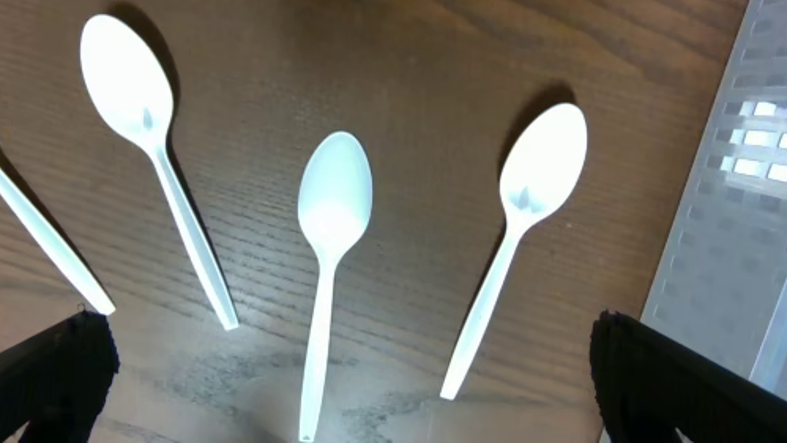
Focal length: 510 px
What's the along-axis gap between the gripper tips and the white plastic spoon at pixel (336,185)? I'd say 6.2in.
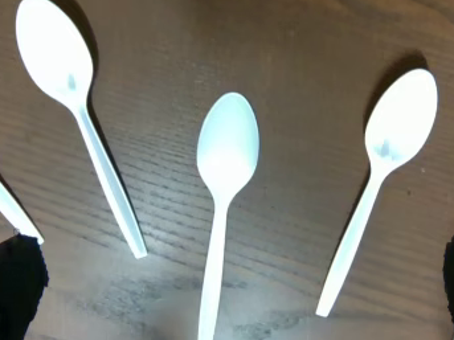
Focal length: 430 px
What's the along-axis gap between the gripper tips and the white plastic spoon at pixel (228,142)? I'd say 6.1in.
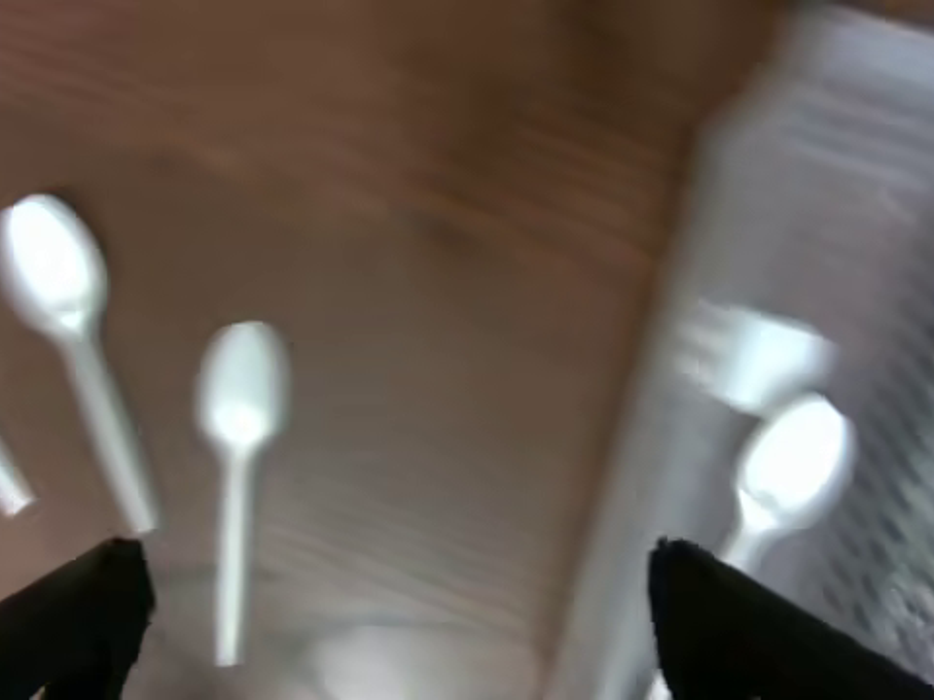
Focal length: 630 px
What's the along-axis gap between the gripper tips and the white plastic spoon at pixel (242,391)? I'd say 7.8in.
